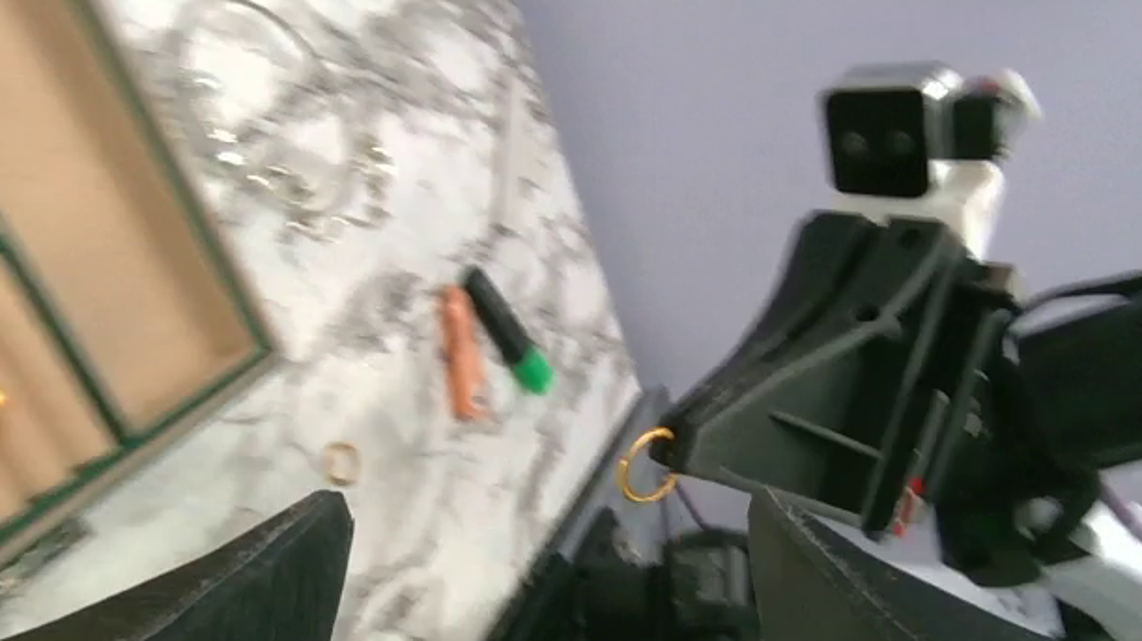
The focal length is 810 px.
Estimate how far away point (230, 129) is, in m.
0.374
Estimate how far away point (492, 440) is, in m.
0.541
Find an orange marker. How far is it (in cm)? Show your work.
Position in the image: (464, 359)
Opposite edges: (457, 287), (470, 419)
Apparent size = sqrt((470 - 457)^2 + (419 - 287)^2) = 133 px
Real size: about 8.5 cm
Depth = focal length * real size / apparent size = 810 * 8.5 / 133 = 51.8 cm
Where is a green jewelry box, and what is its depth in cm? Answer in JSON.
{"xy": [30, 329], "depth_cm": 22.0}
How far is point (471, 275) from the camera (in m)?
0.538
